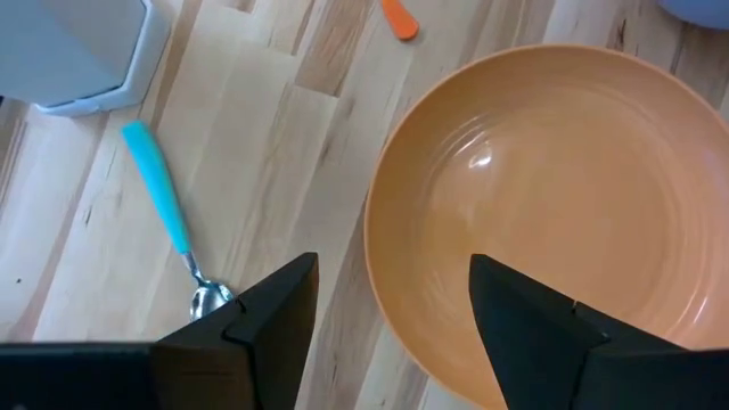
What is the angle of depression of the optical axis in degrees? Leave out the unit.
84

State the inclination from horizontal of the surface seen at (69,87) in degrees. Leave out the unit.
90

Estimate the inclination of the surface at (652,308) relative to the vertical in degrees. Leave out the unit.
90

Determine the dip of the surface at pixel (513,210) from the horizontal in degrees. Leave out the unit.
0

